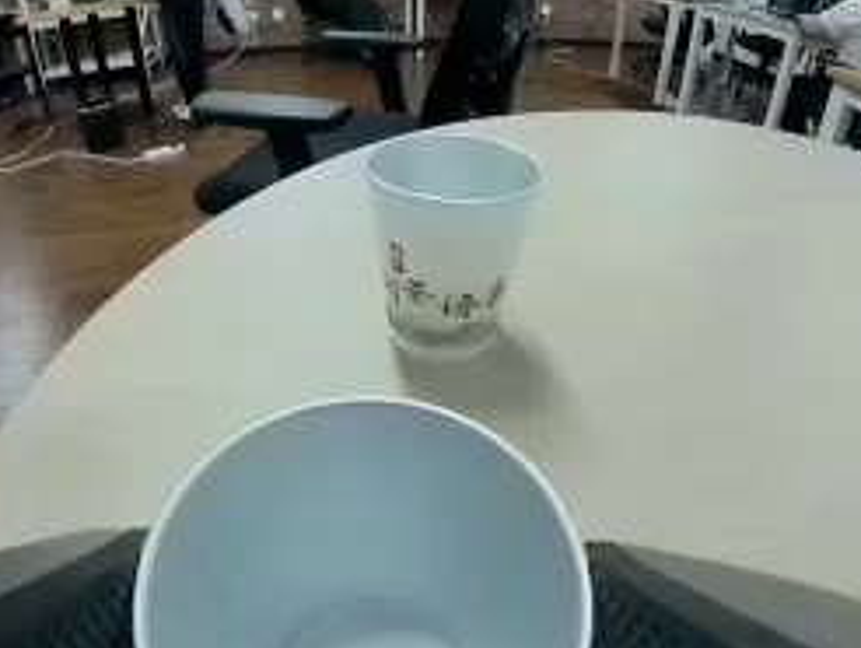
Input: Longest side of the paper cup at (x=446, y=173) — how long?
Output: about 10.2 cm
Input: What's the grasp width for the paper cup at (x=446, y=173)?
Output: about 5.8 cm
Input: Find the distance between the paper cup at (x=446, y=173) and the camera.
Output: about 24.4 cm
